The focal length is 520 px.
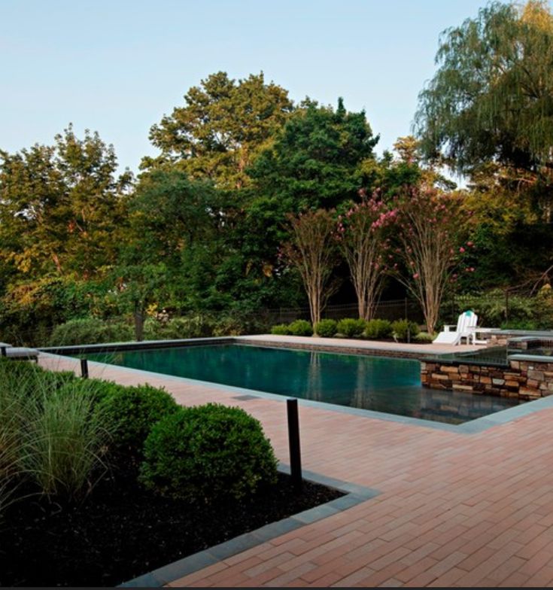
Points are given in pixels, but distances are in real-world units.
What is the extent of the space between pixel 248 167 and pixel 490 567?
1933 centimetres

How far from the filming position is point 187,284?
19047 millimetres

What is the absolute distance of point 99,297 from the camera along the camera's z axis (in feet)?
59.5

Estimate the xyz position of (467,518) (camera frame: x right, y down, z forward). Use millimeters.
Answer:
(1091, 1274, 2965)

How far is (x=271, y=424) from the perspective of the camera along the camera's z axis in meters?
5.54

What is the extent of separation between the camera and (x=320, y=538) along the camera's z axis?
9.04 feet

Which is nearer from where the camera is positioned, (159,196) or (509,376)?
(509,376)

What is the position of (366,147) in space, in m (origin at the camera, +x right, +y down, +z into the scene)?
(3.43, -5.67, 19.91)

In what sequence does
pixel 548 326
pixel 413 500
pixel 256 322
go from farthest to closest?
pixel 256 322 > pixel 548 326 > pixel 413 500

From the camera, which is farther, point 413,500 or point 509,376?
point 509,376

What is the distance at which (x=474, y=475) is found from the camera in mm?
3697

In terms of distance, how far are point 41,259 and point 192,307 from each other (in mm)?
8425

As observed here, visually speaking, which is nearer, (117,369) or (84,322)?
(117,369)

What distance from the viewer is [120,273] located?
19.8 m

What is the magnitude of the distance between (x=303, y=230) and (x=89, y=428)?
13.4m

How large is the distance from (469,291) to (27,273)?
18.0m

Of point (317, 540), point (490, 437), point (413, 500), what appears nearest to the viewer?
point (317, 540)

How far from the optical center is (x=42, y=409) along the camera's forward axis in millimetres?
4164

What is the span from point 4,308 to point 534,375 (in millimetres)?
15585

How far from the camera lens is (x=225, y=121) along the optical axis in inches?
1044

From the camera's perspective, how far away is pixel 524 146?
14.9 metres

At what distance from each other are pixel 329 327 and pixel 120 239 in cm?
1204

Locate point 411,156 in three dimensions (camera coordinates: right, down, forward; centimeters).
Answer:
(754, -773, 2889)
